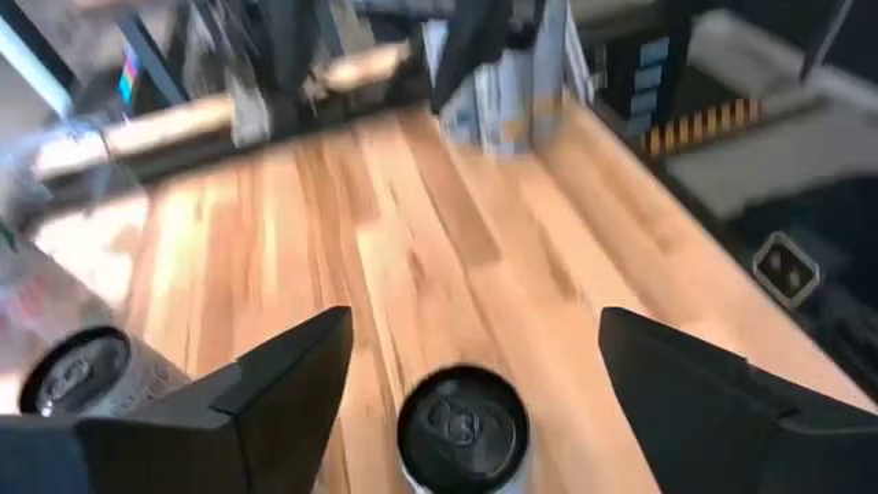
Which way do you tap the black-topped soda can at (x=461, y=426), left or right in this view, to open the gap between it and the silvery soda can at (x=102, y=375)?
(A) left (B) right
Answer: (B) right
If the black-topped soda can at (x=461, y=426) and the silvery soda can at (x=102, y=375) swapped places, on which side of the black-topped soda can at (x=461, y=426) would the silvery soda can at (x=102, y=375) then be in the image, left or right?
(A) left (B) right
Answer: (B) right
